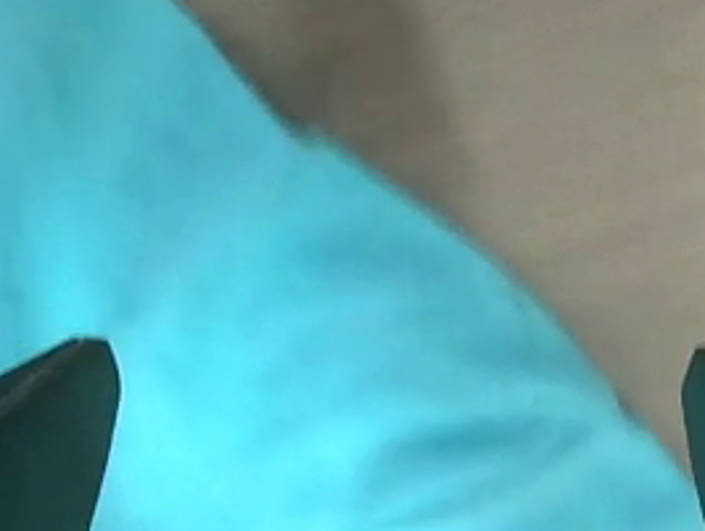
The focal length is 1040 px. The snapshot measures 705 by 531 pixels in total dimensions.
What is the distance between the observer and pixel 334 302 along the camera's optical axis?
234 millimetres

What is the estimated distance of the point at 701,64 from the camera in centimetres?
22.2

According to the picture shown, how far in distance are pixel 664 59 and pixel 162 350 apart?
129mm

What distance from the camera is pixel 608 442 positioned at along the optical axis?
239 mm

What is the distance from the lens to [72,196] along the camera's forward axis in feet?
0.74

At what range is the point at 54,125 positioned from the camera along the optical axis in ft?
0.72

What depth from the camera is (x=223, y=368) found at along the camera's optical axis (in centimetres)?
23.9

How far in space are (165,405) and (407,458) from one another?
5.7 cm

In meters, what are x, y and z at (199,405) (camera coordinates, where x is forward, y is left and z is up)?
(0.241, 0.035, -0.032)

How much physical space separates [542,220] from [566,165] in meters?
0.01

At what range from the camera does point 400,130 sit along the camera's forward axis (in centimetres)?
22.5

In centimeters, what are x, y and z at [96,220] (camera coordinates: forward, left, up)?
(22.9, 5.6, 1.0)

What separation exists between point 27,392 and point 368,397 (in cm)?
12.4

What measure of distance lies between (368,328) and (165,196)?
5.4 centimetres

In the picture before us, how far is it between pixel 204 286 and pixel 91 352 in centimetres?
8.9

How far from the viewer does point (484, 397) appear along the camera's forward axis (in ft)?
0.77

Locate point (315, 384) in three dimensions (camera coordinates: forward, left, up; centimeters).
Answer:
(23.8, 0.8, -2.7)

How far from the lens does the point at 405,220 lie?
9.04 inches
